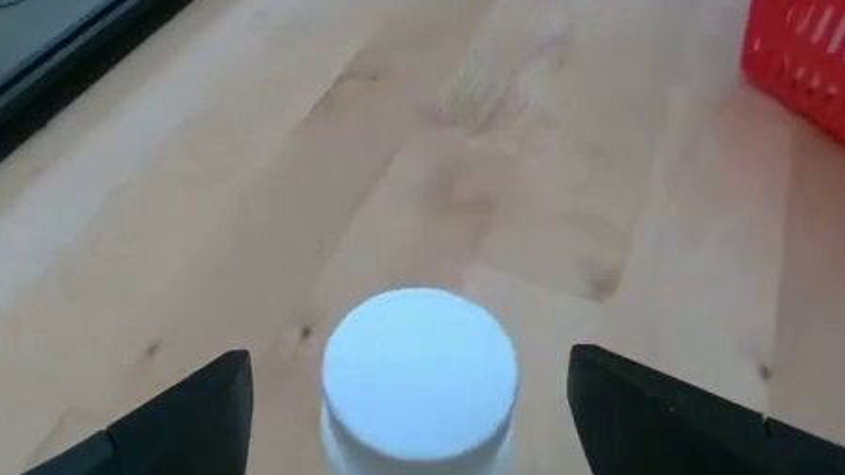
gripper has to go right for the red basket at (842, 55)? Yes.
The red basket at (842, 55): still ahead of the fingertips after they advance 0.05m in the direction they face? Yes.
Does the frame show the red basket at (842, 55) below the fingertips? No.
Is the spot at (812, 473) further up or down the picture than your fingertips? Down.
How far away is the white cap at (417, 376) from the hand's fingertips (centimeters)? Approximately 0.3cm.
